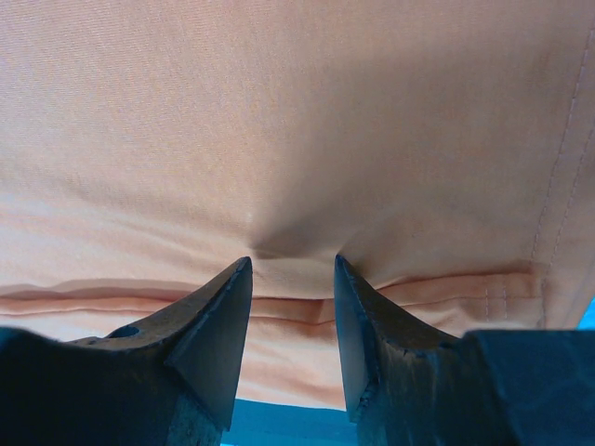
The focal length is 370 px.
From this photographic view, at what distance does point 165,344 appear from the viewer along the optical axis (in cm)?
6.5

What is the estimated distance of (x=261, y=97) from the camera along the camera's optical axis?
11.3 centimetres

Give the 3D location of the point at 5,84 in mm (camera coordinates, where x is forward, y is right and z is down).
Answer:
(124, -103, -47)

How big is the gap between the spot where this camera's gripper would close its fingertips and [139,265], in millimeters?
81

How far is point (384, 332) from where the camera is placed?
7.5 cm

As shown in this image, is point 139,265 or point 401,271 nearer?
point 401,271

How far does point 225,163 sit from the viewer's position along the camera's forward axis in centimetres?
13.0

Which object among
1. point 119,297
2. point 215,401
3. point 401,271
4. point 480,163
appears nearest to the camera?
point 215,401

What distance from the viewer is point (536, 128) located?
103mm

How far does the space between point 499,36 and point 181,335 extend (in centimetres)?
10.3

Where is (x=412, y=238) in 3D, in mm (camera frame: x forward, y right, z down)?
(135, 40, 6)

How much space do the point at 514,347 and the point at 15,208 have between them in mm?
199

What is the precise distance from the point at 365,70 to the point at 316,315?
0.113 m

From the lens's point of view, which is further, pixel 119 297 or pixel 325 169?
pixel 119 297

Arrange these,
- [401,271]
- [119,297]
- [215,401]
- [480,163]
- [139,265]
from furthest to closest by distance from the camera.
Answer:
[119,297], [139,265], [401,271], [480,163], [215,401]

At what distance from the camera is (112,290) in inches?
7.73

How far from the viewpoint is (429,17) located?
90mm

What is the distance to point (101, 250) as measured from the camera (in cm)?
17.5

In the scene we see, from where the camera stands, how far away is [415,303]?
148 millimetres

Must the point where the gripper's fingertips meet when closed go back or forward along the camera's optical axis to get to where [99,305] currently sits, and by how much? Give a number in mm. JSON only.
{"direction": "forward", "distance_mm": 52}

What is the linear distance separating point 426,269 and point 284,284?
0.061 meters

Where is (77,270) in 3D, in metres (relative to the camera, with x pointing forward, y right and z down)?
(0.190, -0.120, 0.026)

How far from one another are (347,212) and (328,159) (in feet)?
0.075

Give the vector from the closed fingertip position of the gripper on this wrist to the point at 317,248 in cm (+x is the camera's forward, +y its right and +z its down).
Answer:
(0.1, 1.0, -0.7)

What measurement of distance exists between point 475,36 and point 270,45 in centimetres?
5.4

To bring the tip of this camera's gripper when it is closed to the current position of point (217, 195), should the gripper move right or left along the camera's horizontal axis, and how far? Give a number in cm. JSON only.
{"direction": "left", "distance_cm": 2.8}

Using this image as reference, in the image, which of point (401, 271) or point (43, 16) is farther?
point (401, 271)
